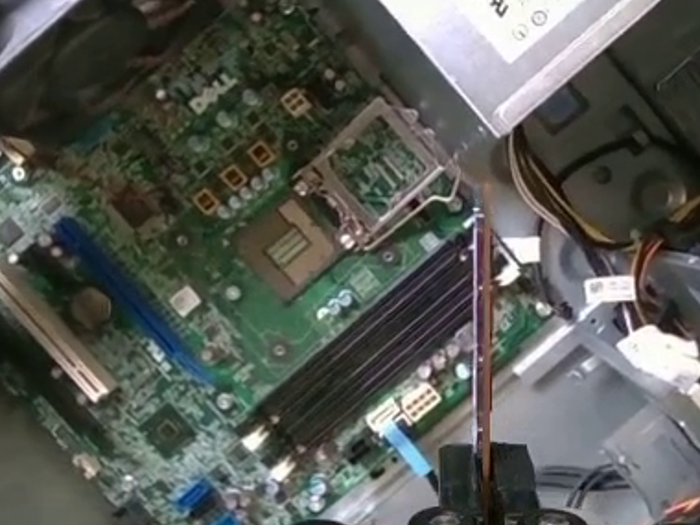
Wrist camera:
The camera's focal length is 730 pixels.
(1) Work out how far the point at (x=544, y=420) is from the camera's viewpoint. (in centimeters) Tell me briefly.
Solution: Depth: 39 cm.
(2) how far away is the point at (x=137, y=426) from the camera in this shot
(in centimeters) Tell me briefly.
Solution: Roughly 39 cm from the viewpoint.
(3) please estimate depth for the point at (x=253, y=341)
(in centimeters) Tell me briefly.
Solution: 38 cm.
(4) What is the distance between the camera and the point at (x=190, y=358) in centimeters? Tell me briefly.
Solution: Around 38 cm.
(5) the point at (x=54, y=303) further than 70 cm from cam
(yes/no)
Solution: no
(6) Depth of the point at (x=249, y=203) from the viewer in centimeters? Tell me briefly.
Solution: About 38 cm.
(7) what depth is the point at (x=468, y=514) at
(in centimeters) Tell me briefly.
Solution: I'd say 12 cm.
(8) how far apart the point at (x=544, y=420) and the point at (x=54, y=303)
(in centimeters) Tell me briefly.
Solution: Best guess: 27 cm.
